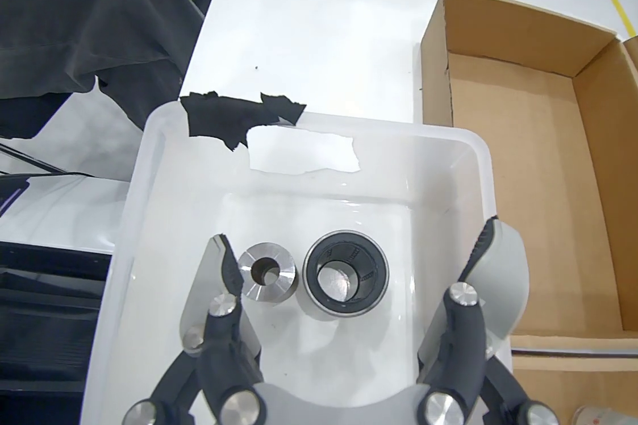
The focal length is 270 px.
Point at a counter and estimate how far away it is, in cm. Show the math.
Position in the image: (317, 23)
Endpoints: (205, 19), (417, 48)
Span in pixels = √((417 − 205)² + (48 − 19)²) = 214 px
Real span ≈ 24.3 cm
Distance from the camera = focal length × real span ÷ span in pixels = 270 × 24.3 ÷ 214 = 30.7 cm
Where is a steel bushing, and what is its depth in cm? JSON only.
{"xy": [266, 278], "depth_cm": 18.5}
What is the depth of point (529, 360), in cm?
16.0
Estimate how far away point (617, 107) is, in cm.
27.0
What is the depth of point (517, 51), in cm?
30.4
